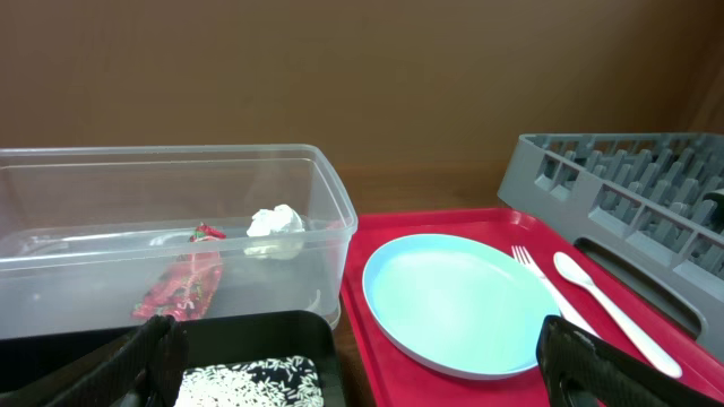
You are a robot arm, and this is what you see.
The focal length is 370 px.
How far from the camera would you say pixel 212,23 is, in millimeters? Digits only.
486
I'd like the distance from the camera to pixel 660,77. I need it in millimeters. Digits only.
761
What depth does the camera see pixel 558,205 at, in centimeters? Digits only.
48.4
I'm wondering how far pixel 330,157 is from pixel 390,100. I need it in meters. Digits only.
0.139
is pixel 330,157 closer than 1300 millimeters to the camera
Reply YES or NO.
YES.
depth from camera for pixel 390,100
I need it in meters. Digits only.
0.611
